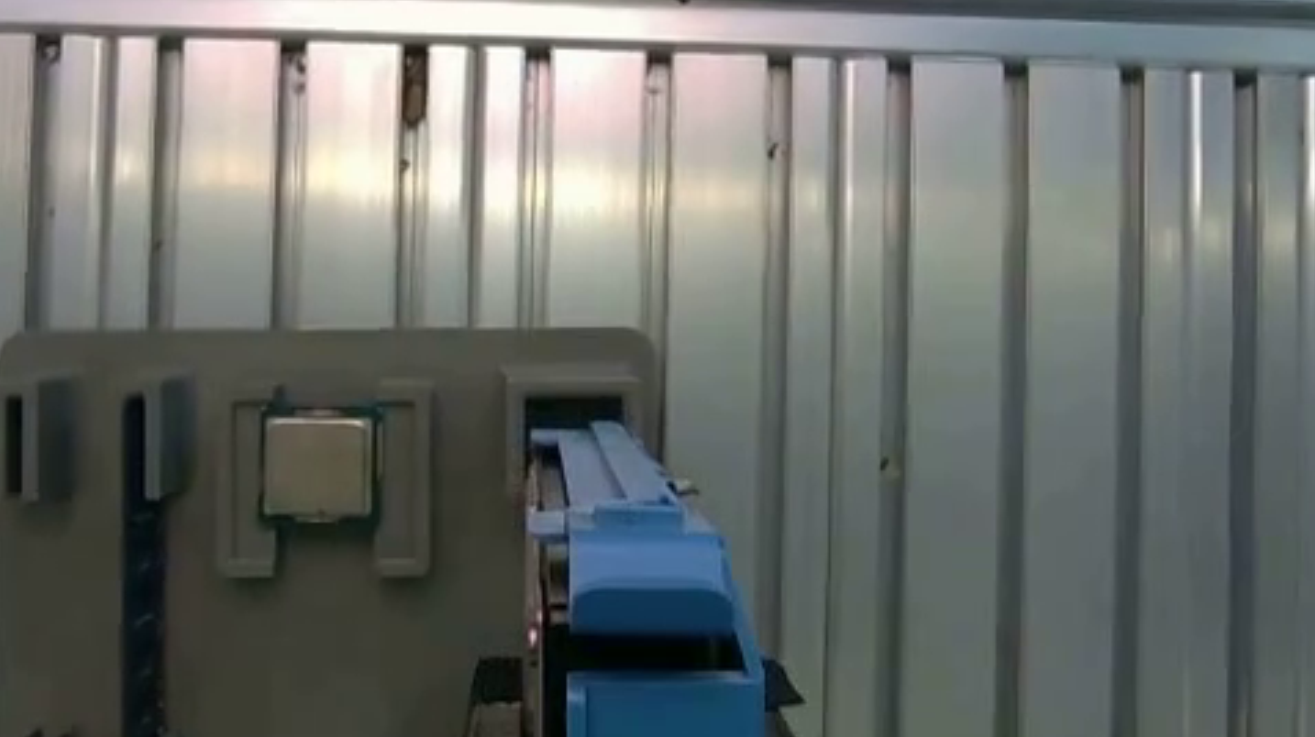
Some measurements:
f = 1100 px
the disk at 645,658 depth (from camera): 12.0 centimeters
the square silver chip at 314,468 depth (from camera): 33.1 centimeters
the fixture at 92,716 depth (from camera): 33.9 centimeters
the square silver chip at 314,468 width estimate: 3.4 centimeters
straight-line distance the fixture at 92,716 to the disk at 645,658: 28.4 centimeters
